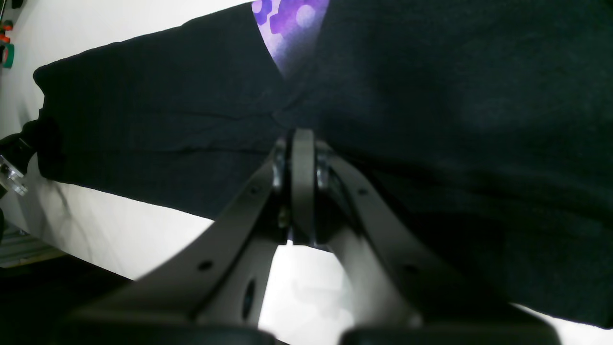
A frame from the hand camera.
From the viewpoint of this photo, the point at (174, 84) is twenty-three centimetres away.
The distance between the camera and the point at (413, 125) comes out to thirteen centimetres.
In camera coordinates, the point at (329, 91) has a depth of fourteen centimetres.
